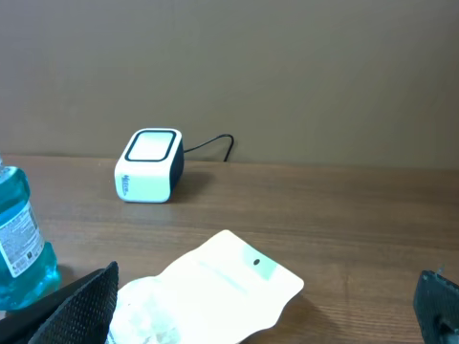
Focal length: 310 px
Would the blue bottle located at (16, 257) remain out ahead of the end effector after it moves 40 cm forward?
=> no
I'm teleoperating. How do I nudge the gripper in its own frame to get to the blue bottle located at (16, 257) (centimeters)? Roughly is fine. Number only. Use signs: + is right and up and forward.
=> (-24, -13, 16)
